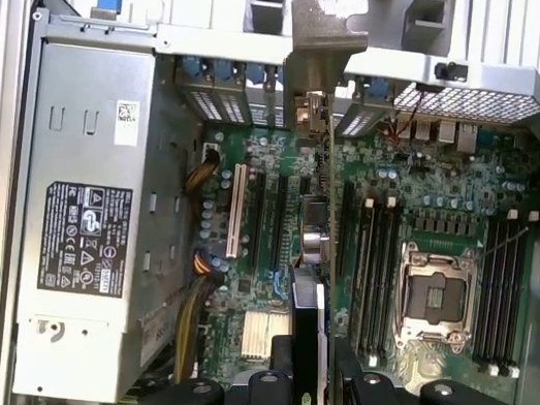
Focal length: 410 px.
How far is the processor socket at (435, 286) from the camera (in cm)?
39.1
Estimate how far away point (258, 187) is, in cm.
38.0
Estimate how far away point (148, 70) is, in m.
0.237
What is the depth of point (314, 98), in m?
0.156
